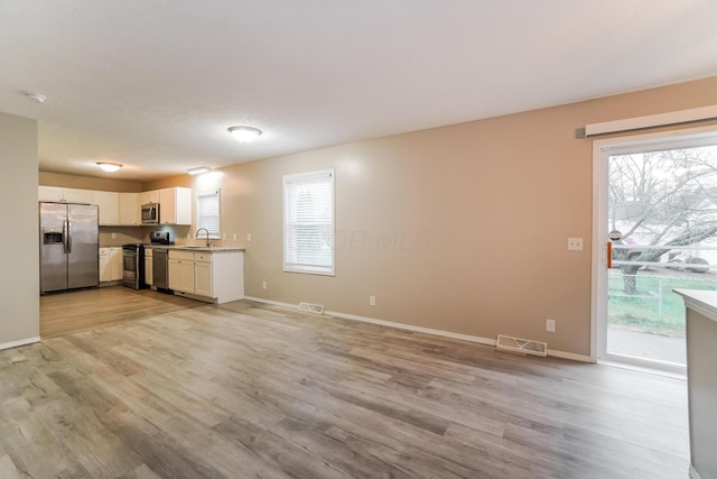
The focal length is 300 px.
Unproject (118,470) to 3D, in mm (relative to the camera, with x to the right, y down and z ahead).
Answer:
(-1246, 1196, 1536)

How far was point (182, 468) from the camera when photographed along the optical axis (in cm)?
156

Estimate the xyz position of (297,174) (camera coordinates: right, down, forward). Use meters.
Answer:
(-0.98, -1.04, 4.76)

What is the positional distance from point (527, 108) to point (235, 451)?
3.75 m

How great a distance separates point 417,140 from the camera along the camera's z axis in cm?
372

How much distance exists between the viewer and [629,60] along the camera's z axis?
2189 mm

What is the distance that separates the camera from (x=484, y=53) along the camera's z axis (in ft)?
6.97

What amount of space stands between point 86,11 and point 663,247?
4606 millimetres

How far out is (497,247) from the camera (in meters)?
3.25

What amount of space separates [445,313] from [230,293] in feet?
12.5

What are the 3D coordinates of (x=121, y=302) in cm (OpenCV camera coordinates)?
(-419, 111, 523)

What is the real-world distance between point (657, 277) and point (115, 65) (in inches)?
193

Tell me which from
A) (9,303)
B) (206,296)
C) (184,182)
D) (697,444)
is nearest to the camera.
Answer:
(697,444)

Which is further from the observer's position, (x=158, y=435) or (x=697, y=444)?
(x=158, y=435)

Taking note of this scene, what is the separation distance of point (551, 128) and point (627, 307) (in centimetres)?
188

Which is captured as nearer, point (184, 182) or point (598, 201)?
point (598, 201)

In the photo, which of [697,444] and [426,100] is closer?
[697,444]

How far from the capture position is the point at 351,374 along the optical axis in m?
2.61

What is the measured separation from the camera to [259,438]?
5.89ft

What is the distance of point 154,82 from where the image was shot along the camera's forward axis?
2527 millimetres

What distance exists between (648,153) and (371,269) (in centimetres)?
308

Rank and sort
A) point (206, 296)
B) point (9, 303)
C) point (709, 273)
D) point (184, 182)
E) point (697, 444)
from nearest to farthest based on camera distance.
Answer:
1. point (697, 444)
2. point (709, 273)
3. point (9, 303)
4. point (206, 296)
5. point (184, 182)

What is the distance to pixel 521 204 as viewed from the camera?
10.2ft
